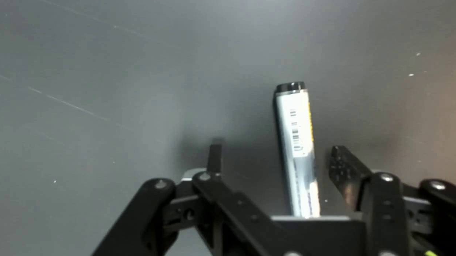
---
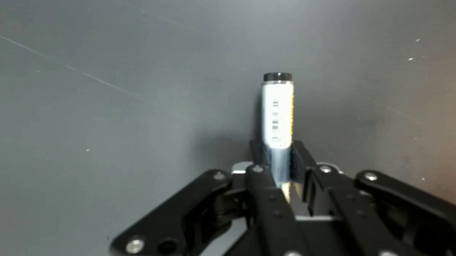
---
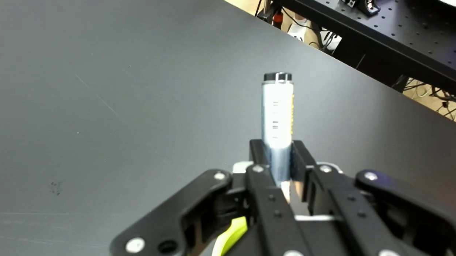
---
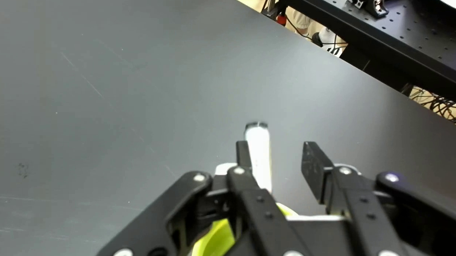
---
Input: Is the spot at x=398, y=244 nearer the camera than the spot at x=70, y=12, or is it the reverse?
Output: the spot at x=398, y=244
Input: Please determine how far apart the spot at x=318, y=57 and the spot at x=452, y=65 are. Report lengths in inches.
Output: 7 inches
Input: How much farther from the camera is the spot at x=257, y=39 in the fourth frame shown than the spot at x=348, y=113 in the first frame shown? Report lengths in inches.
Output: 10 inches
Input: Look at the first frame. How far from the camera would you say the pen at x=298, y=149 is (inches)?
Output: 6 inches
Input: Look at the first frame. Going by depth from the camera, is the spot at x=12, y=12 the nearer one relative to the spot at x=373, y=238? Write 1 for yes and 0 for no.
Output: 0
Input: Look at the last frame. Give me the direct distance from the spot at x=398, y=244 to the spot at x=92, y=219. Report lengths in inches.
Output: 10 inches
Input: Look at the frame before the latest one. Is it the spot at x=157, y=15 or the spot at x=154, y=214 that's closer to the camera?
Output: the spot at x=154, y=214
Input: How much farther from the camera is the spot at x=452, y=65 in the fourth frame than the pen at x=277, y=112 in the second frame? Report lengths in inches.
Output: 9 inches
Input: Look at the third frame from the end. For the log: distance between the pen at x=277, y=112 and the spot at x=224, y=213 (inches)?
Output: 3 inches
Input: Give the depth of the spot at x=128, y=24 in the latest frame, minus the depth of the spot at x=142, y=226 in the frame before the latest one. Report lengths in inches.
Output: 13 inches
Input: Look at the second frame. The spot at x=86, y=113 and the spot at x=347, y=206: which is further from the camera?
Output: the spot at x=86, y=113
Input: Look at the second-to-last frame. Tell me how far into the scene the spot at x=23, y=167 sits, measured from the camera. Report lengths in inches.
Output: 13 inches
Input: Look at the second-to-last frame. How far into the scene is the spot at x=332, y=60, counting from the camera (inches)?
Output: 18 inches
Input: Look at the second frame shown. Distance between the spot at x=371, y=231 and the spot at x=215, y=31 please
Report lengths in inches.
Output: 6 inches
